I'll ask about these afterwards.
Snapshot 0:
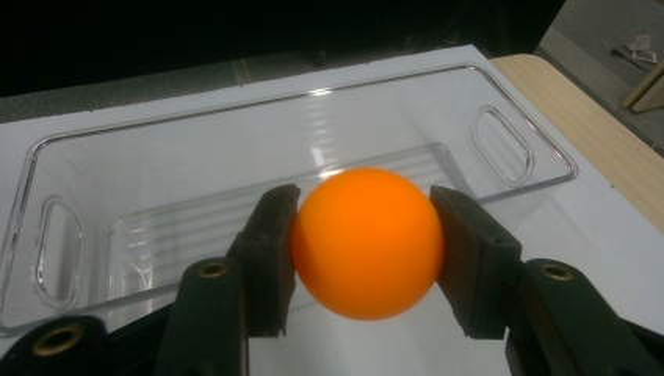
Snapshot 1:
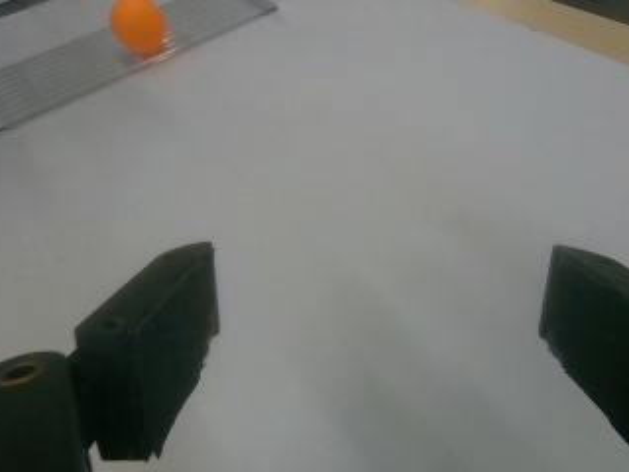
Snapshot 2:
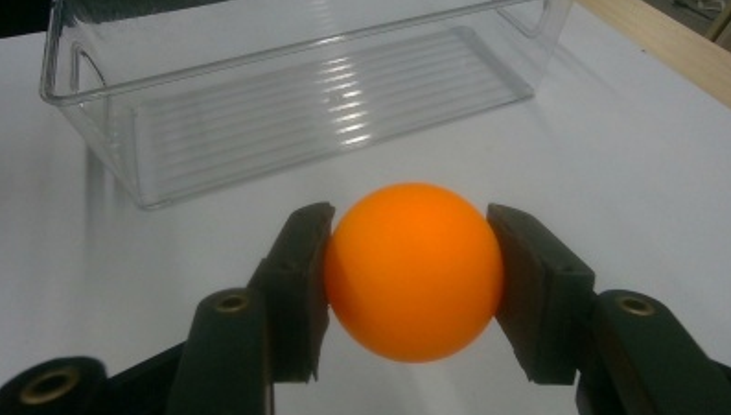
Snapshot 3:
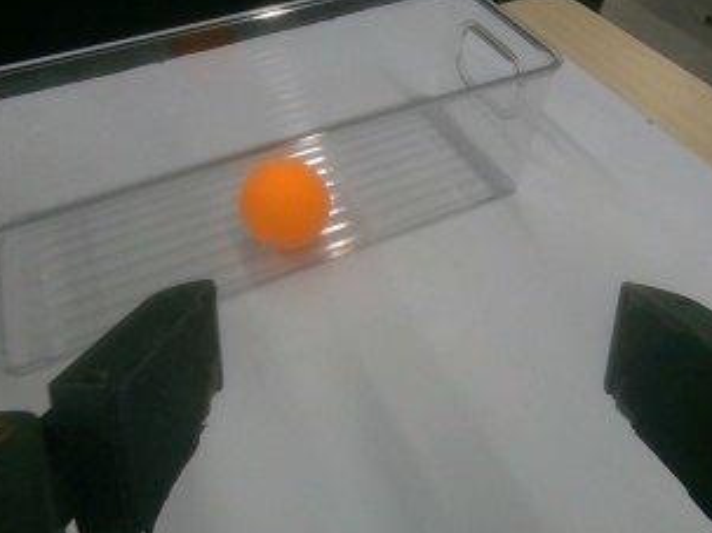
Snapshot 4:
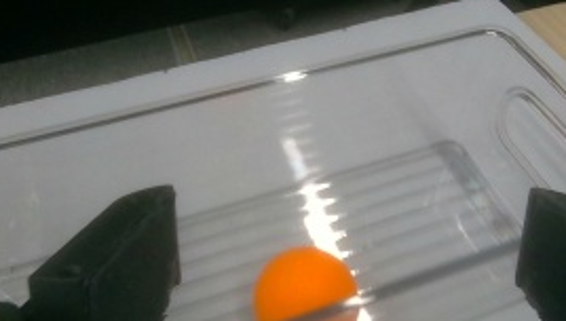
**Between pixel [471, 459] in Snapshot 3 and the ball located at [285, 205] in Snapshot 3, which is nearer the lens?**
pixel [471, 459] in Snapshot 3

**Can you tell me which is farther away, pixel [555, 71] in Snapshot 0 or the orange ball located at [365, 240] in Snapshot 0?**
pixel [555, 71] in Snapshot 0

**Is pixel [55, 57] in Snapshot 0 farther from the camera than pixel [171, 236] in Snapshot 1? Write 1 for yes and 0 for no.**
1

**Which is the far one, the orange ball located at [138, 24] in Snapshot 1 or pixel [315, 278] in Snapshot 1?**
the orange ball located at [138, 24] in Snapshot 1

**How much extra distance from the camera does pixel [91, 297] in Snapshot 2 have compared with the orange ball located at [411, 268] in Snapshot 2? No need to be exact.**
0.12 meters

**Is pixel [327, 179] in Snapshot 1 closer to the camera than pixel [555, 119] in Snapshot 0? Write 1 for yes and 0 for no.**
1

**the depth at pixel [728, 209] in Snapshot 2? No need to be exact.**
0.21 meters

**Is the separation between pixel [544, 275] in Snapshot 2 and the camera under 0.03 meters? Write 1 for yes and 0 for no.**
0

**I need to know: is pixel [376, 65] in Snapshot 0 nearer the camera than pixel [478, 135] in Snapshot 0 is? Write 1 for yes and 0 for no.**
0

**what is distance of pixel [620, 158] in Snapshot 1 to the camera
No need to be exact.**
0.23 meters

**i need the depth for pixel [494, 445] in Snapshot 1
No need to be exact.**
0.16 meters

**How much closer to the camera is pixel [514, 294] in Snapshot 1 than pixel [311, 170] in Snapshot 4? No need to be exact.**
0.05 meters

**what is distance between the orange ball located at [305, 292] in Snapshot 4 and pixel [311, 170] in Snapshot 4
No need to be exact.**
0.09 meters

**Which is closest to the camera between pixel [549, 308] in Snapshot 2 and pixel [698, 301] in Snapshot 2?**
pixel [549, 308] in Snapshot 2

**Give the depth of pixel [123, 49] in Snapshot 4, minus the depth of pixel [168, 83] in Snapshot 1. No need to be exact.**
0.99 meters

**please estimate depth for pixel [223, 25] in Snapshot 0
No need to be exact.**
1.18 meters

